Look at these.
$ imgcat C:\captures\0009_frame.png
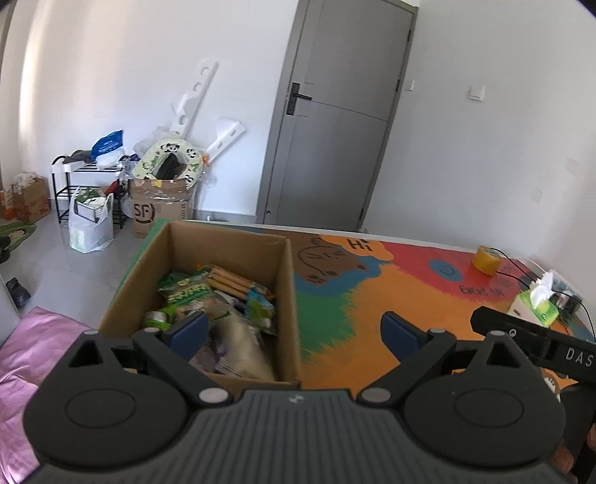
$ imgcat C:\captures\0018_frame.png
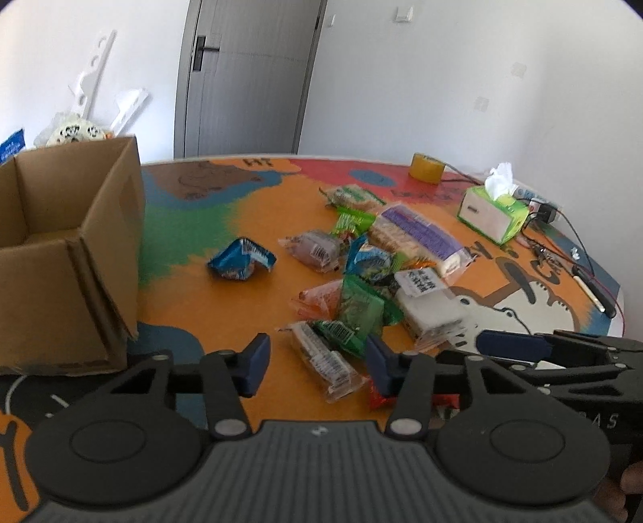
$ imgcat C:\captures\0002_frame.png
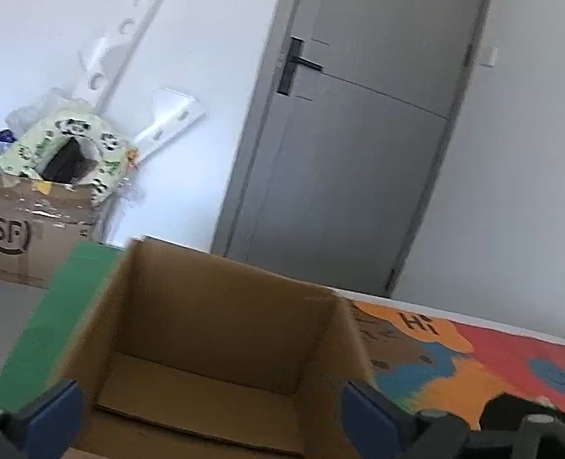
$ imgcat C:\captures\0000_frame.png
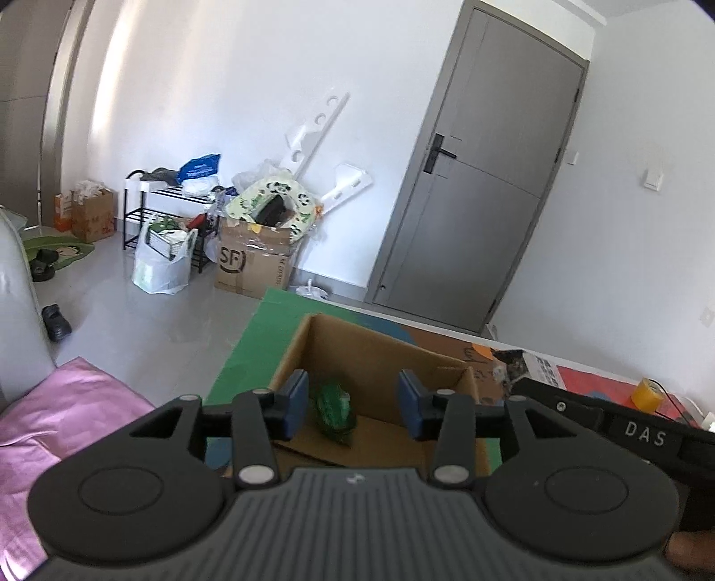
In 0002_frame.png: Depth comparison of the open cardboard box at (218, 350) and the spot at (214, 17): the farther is the spot at (214, 17).
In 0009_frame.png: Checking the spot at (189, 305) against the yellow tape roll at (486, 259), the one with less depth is the spot at (189, 305).
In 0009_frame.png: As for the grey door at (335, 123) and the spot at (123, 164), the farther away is the grey door at (335, 123).
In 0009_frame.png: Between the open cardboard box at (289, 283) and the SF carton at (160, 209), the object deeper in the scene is the SF carton.
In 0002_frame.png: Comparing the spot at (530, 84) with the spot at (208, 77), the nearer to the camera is the spot at (530, 84).
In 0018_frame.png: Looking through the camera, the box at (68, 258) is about 9.6 cm away.
